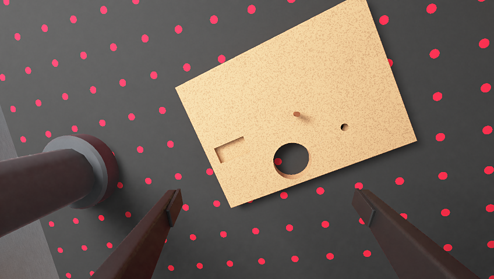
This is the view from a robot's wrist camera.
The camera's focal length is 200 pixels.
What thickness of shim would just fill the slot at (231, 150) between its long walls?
0.018 m
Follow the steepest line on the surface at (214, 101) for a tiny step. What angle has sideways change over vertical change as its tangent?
90 deg
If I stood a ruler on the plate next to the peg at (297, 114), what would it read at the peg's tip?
0.016 m
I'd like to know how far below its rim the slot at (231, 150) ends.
0.005 m
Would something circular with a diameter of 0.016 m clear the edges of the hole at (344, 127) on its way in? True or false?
false
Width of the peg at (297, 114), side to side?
0.005 m
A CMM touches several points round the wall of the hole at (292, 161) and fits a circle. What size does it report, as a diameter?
0.038 m
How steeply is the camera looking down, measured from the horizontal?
79 deg
